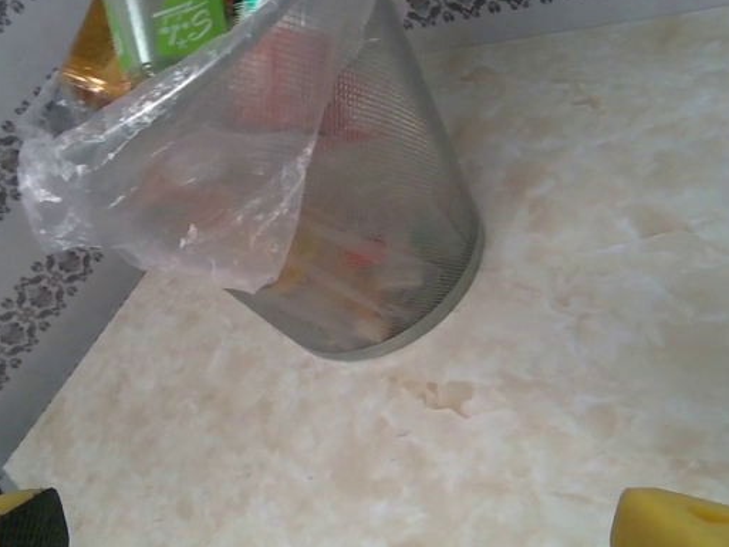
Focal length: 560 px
Q1. Where in the image can you see the bin?
A1. [378, 230]

